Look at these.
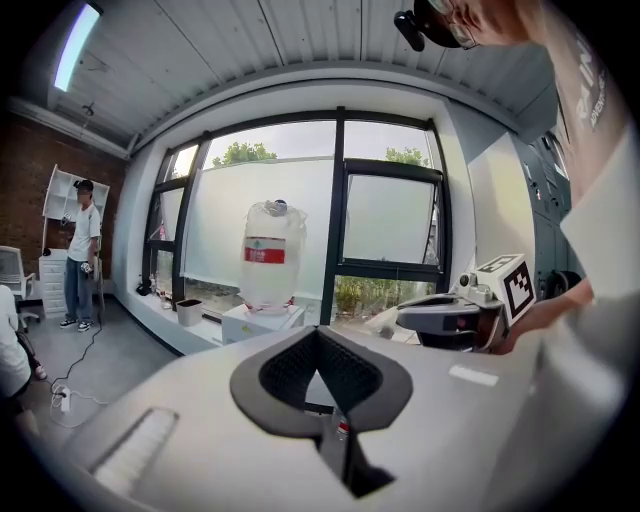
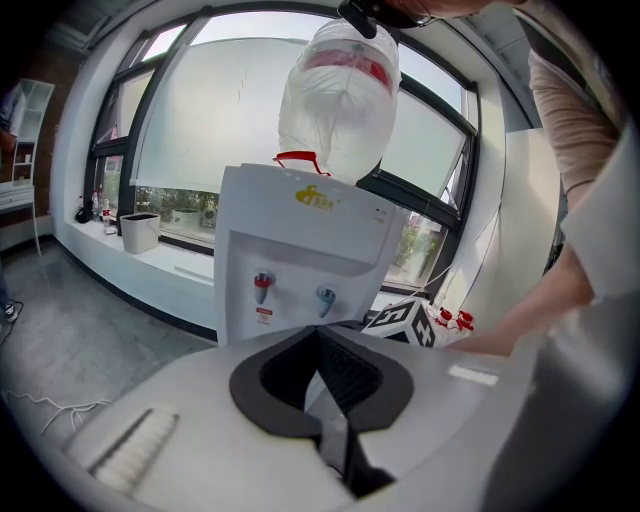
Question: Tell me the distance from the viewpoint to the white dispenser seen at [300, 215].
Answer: 0.2 meters

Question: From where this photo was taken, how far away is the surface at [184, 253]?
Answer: 0.7 meters

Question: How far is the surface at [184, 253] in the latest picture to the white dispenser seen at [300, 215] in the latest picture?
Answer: 1.0 meters

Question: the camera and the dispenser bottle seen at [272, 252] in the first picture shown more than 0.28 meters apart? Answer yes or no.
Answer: yes

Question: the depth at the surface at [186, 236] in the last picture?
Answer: 0.9 meters

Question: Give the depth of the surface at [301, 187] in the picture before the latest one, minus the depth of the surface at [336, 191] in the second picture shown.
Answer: 1.0 meters

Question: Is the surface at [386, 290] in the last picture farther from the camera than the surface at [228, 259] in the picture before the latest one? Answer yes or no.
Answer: no

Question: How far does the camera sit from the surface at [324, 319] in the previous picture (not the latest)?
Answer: 1.1 meters

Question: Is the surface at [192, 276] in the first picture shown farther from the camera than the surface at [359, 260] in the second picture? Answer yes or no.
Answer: yes

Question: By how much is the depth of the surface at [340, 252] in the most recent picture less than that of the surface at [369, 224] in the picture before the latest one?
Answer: 1.0 meters

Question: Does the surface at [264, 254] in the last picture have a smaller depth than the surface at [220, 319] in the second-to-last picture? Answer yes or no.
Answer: yes

